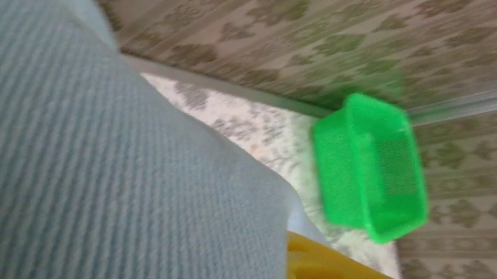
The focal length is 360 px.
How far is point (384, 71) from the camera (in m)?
0.60
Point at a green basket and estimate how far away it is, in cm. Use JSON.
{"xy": [367, 161], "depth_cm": 86.2}
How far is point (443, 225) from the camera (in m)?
0.88
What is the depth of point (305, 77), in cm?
59.1
